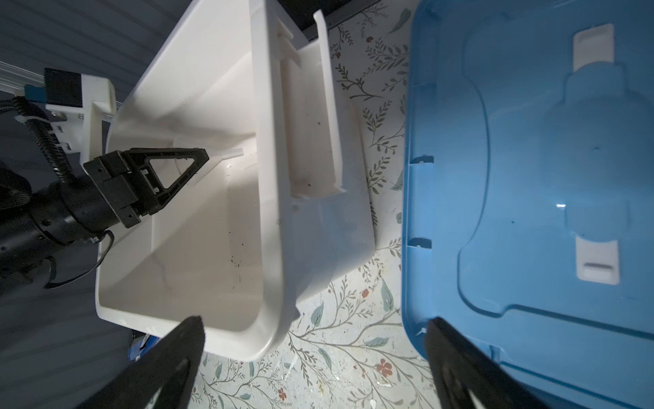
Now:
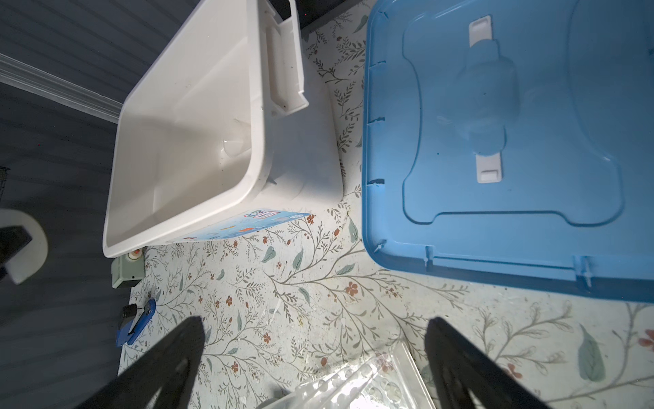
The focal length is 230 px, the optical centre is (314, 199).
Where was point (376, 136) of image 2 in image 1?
[421, 181]
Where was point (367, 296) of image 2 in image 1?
[404, 383]
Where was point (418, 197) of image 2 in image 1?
[480, 276]
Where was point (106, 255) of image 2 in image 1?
[101, 316]
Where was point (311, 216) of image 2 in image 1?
hidden
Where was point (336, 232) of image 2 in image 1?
[365, 293]
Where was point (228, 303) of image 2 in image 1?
hidden
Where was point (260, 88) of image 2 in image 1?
[276, 185]
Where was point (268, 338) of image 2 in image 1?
[283, 395]
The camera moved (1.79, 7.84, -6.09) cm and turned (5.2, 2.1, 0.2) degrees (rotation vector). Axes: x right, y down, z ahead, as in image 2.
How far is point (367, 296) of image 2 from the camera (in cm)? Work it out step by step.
Same point in image 1: (404, 383)
Lens distortion: small, but non-square pixels can throw off triangulation
Depth by eye ~ 27.0 cm
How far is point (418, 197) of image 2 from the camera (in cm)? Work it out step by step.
Same point in image 1: (480, 276)
Lens distortion: small
With the camera's turn undone = (480, 276) rotated by (-5.2, -2.1, -0.2) degrees = (473, 297)
Disparity in y = 297 - 197 = 100 px
Pixels from centre = 297 - 199 = 98 px
Depth = (focal length * move down - pixels from centre * move ahead) / disparity = (230 * 7.84 - 98 * (-6.09)) / 100 = (1803.2 - (-596.82)) / 100 = 2400.02 / 100 = 24.0 cm
